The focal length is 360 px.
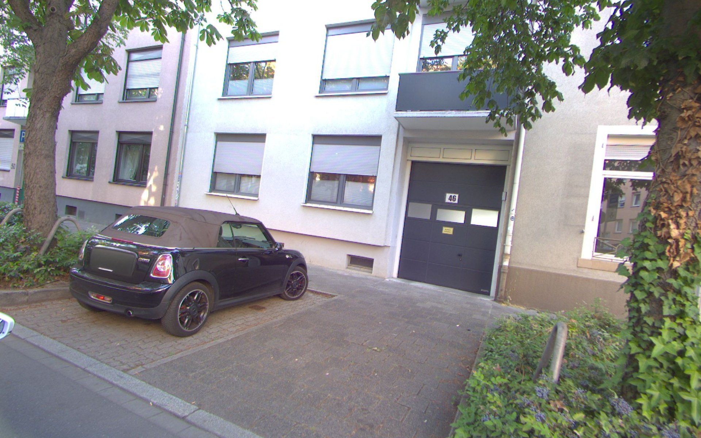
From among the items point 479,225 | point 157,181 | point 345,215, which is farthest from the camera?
point 157,181

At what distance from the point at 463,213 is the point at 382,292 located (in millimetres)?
3023

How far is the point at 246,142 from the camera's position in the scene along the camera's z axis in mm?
11201

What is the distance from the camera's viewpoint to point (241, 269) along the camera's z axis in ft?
16.2

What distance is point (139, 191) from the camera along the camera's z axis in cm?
1309

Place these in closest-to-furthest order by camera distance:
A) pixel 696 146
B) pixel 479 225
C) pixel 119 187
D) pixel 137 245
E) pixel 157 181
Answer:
pixel 696 146, pixel 137 245, pixel 479 225, pixel 157 181, pixel 119 187

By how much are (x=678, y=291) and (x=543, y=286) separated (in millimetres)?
5865

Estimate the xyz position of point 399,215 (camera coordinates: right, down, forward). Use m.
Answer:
(1.24, -0.34, 9.43)

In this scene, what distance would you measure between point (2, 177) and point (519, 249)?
2274cm

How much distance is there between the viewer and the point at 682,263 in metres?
2.13

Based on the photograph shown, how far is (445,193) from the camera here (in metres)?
9.20

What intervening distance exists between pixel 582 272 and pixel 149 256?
774cm

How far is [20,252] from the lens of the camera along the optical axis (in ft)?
16.0

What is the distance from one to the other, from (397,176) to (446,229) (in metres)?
1.80

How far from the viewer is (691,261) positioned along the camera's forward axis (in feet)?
6.95

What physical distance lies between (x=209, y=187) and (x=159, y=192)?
229 cm

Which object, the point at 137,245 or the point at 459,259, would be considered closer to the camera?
the point at 137,245

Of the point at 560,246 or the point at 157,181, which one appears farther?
the point at 157,181

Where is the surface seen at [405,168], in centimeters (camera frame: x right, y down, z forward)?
(139, -152, 942)

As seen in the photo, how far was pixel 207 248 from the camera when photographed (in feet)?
14.8

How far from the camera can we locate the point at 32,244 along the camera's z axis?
196 inches

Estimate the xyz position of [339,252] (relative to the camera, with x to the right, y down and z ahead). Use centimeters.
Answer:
(-35, 62, 978)

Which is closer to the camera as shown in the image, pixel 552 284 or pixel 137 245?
pixel 137 245
